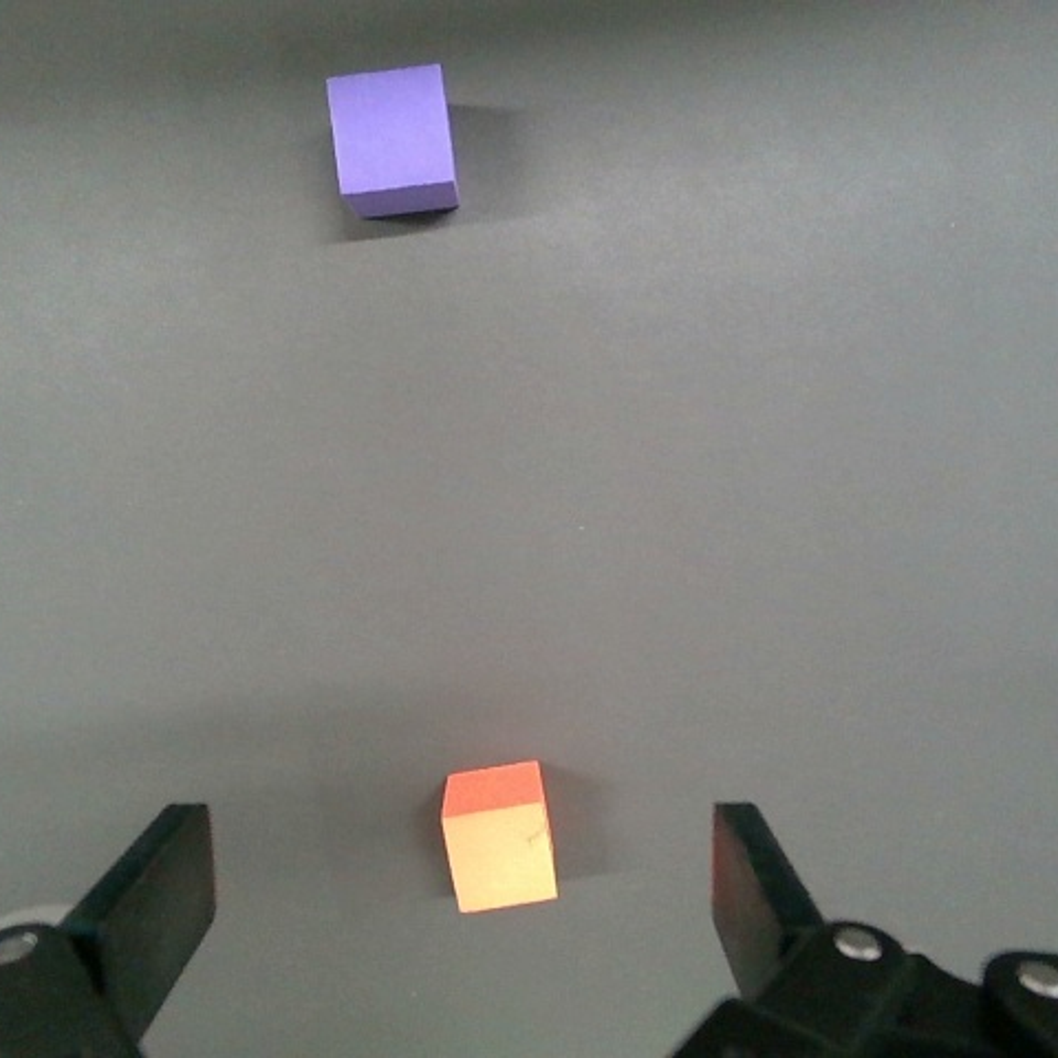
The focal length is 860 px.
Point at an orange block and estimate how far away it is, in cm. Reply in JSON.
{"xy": [501, 838], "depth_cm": 50.6}
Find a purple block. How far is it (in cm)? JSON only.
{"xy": [391, 137], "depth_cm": 45.2}
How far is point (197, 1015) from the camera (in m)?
0.589
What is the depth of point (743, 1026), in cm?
8.4
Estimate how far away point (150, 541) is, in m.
0.540
